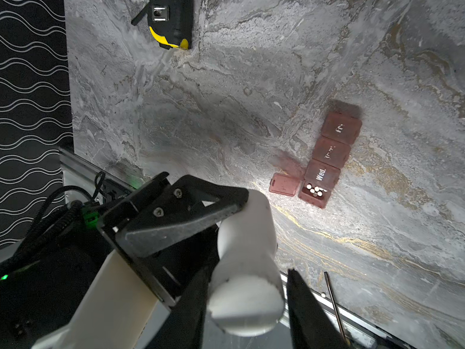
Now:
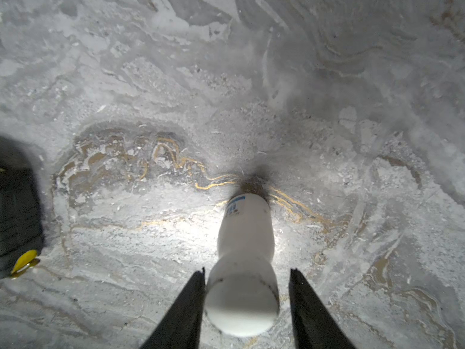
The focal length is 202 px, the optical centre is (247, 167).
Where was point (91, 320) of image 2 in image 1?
[204, 99]
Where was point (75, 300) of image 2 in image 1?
[198, 85]
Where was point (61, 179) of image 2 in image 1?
[204, 2]
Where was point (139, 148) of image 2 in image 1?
out of view
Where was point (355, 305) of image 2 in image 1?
[372, 74]
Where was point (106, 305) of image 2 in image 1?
[212, 87]
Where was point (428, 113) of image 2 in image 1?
out of view
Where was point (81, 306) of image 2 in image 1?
[200, 90]
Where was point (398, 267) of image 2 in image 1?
[410, 31]
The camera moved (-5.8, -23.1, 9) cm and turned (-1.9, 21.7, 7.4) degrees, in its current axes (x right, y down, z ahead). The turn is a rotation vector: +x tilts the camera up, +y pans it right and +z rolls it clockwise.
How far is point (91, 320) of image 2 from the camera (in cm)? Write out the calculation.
Same point in image 1: (204, 99)
Lens distortion: small, but non-square pixels can throw off triangulation
Depth ≈ 18.7 cm
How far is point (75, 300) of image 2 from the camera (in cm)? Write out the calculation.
Same point in image 1: (198, 85)
Lens distortion: small, but non-square pixels can throw off triangulation
Depth ≈ 18.2 cm
